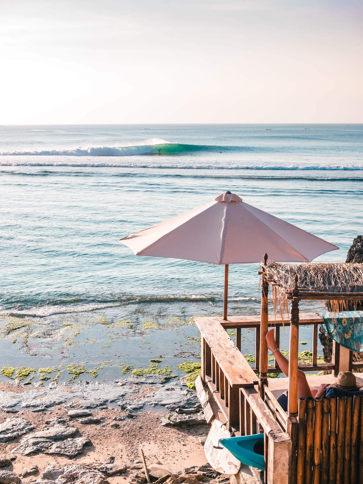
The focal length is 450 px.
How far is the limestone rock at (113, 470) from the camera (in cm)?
471.1
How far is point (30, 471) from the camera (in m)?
4.62
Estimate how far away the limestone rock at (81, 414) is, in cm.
584.8
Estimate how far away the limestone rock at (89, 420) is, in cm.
568.8
